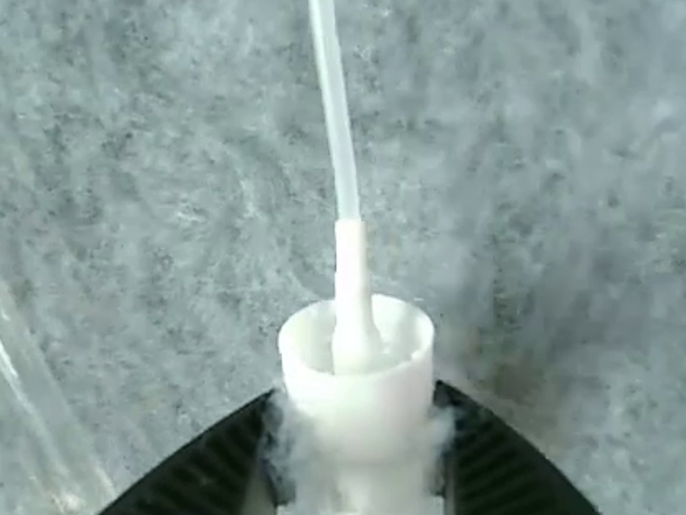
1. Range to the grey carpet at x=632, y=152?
Depth: 0.123m.
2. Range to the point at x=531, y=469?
Depth: 0.106m.
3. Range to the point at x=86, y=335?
Depth: 0.163m.
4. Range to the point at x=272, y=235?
Depth: 0.144m.
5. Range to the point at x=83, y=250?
Depth: 0.156m.
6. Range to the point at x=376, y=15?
Depth: 0.127m.
